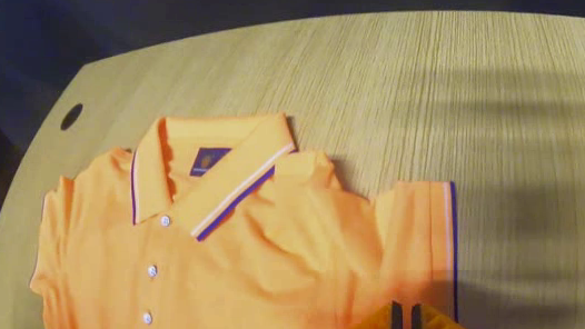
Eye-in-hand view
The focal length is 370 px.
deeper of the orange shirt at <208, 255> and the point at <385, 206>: The orange shirt at <208, 255>
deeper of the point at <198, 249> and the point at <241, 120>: The point at <241, 120>
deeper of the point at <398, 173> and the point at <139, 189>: The point at <139, 189>
